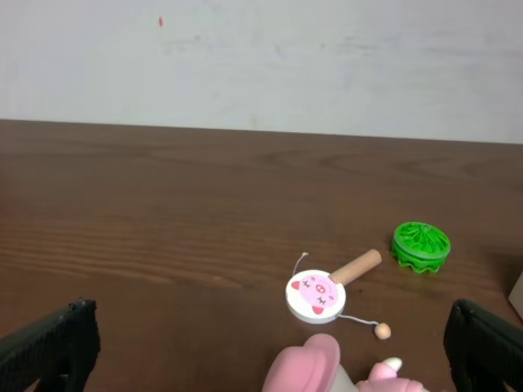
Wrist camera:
### If a laser pointer's dot moved from the drum to the lid on a screen displaying this picture, would it travel right or left?
Options: left | right
right

### If the lid were in the middle of the frame, which direction, left or right, would the camera turn to put the drum there instead?
Options: left | right
left

